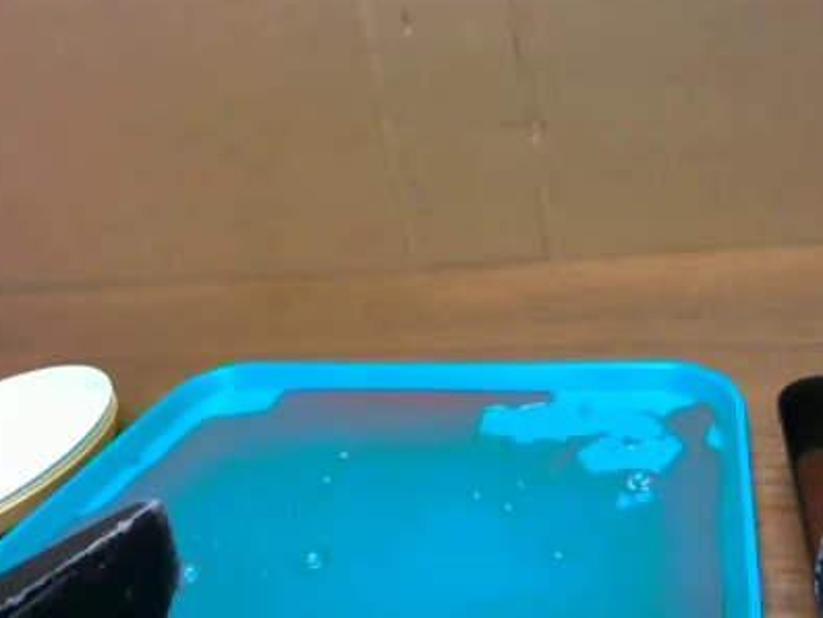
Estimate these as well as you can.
Prompt: how far left or right do the fingers have to go to be in line with the tray at [450, 515]
Use a full sentence.
Response: To be in line with the tray at [450, 515], the fingertips should slide 2.4 cm to the left.

Prompt: How far must I push the gripper forward so the fingertips line up with the tray at [450, 515]? Use a full sentence.
Response: Only counting the approach direction, the tray at [450, 515] is forward of the fingertip plane by 20.5 cm.

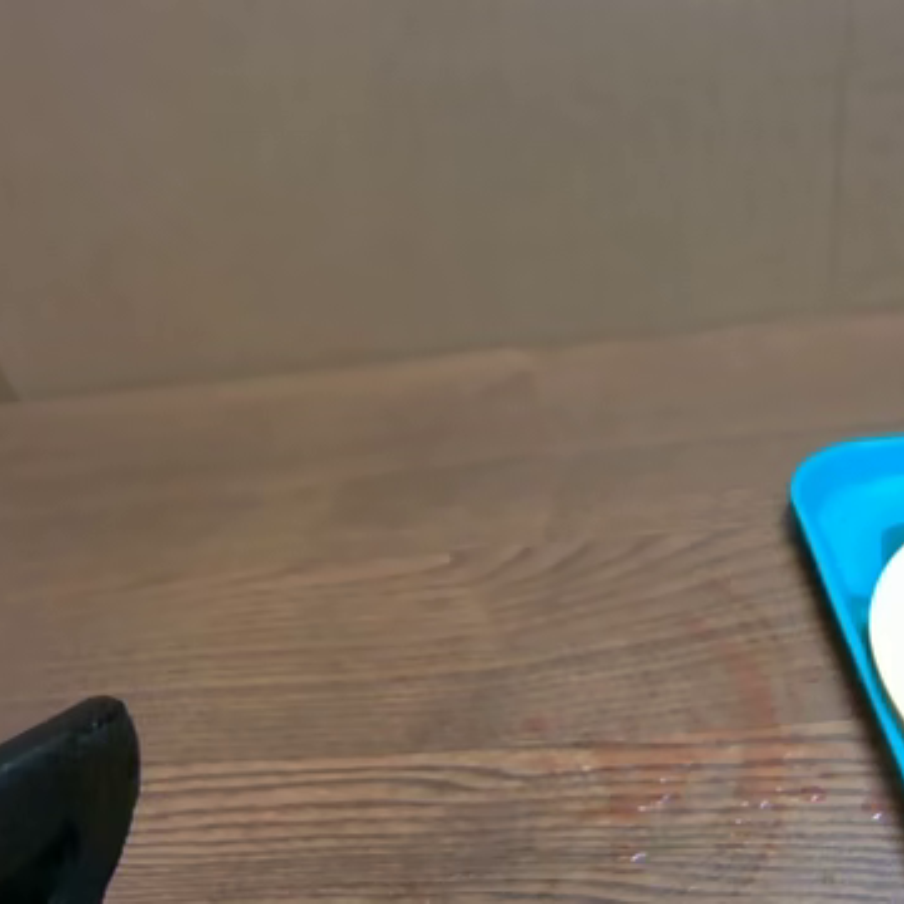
Prompt: how far left or right do the fingers have to go to be in line with the tray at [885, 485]
Use a full sentence.
Response: To be in line with the tray, the fingertips should slide 17.5 cm to the right.

Prompt: How far must I push the gripper forward so the fingertips line up with the tray? Use a full sentence.
Response: Only counting the approach direction, the tray is forward of the fingertip plane by 28.7 cm.

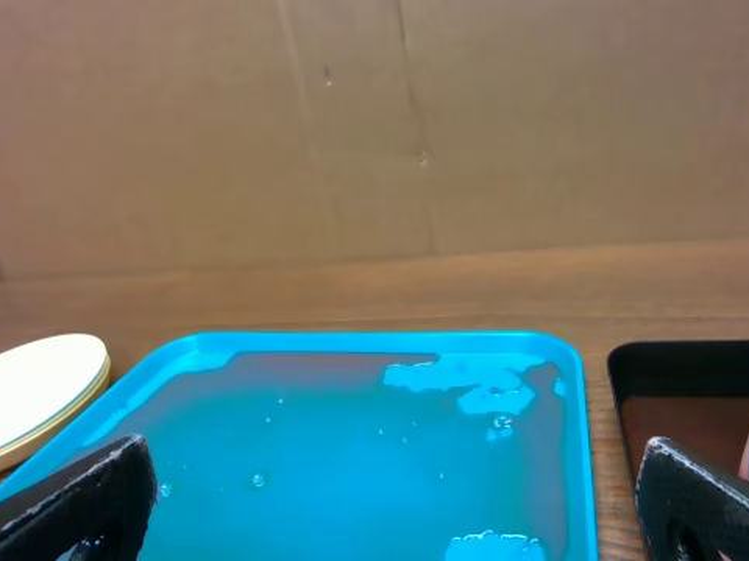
Prompt: how far left or right do the fingers have to go to be in line with the tray at [354, 446]
Use a full sentence.
Response: To be in line with the tray at [354, 446], the fingertips should slide 2.9 cm to the left.

Prompt: How far must I push the gripper forward so the fingertips line up with the tray at [354, 446]? Use a full sentence.
Response: Only counting the approach direction, the tray at [354, 446] is forward of the fingertip plane by 20.6 cm.

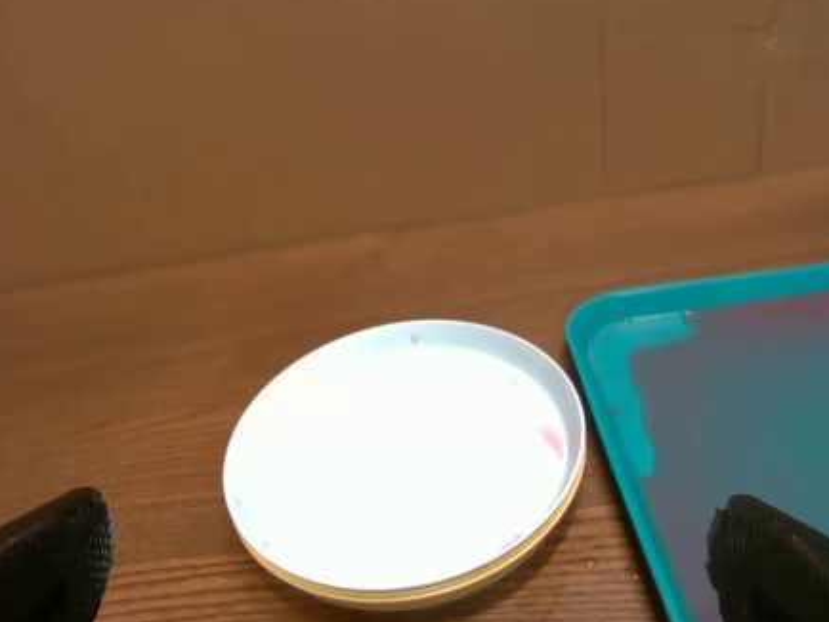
Prompt: how far left or right do the fingers have to go to be in line with the teal tray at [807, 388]
Use a full sentence.
Response: To be in line with the teal tray, the fingertips should slide 21.4 cm to the right.

Prompt: How far must I push the gripper forward so the fingertips line up with the smeared plate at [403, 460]? Use a full sentence.
Response: Only counting the approach direction, the smeared plate is forward of the fingertip plane by 19.0 cm.

